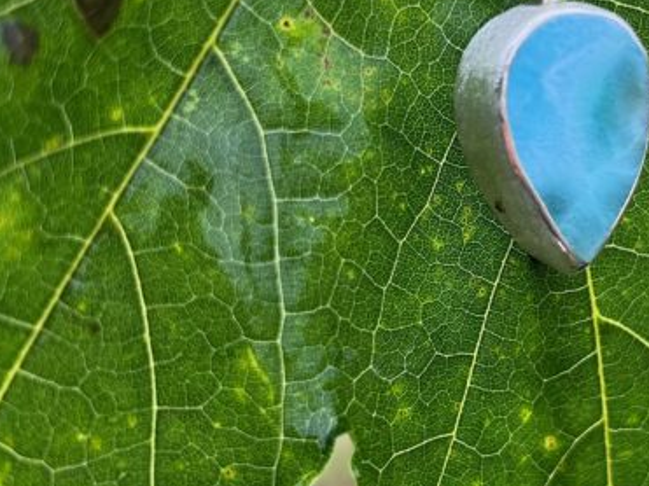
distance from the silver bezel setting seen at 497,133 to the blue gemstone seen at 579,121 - 5 mm
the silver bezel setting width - 12 mm
